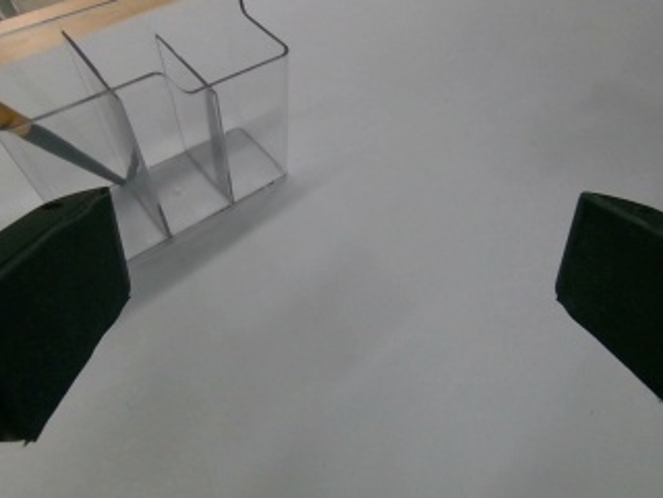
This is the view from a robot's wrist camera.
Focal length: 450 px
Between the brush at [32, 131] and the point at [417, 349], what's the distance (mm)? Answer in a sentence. Measured in 3D, the distance from the brush at [32, 131] to the point at [417, 349] is 187 millimeters.
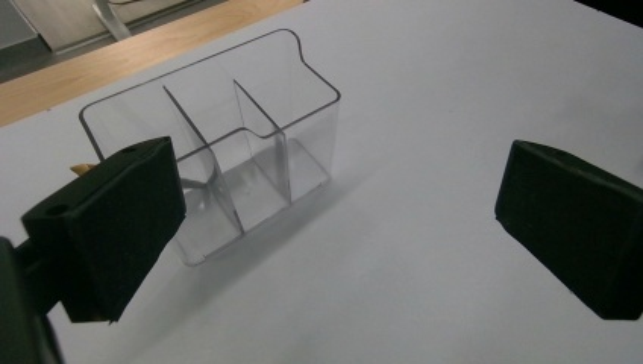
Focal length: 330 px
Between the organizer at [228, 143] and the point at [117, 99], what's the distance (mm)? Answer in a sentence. Measured in 3D, the distance from the organizer at [228, 143] to the point at [117, 99] is 67 millimeters.
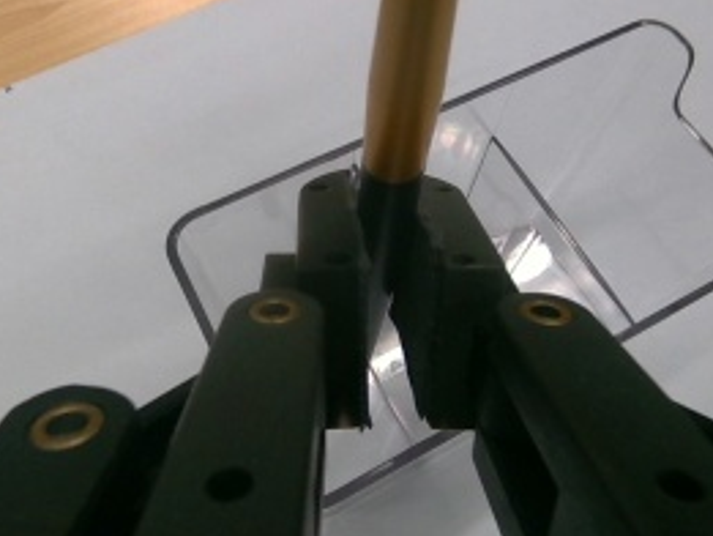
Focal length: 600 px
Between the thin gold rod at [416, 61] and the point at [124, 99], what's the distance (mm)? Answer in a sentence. Measured in 3D, the distance from the thin gold rod at [416, 61] to the point at [124, 99] is 202 millimeters.
